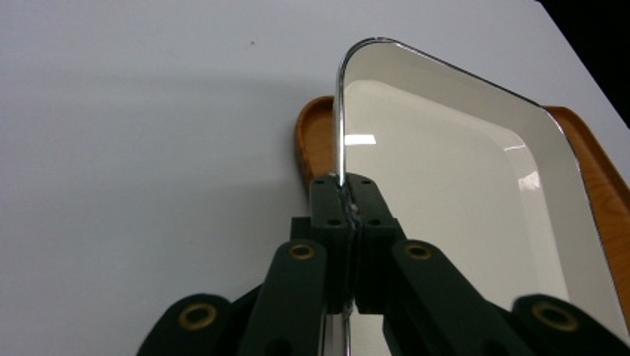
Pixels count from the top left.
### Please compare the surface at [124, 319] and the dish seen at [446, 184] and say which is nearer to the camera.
The surface at [124, 319].

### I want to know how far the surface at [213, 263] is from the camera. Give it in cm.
15.0 centimeters.

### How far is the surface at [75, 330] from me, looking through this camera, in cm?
12.0 centimeters.

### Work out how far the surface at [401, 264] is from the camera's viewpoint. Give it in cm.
6.7 centimeters.

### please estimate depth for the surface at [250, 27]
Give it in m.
0.225 meters.

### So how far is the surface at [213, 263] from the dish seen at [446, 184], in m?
0.128 meters.

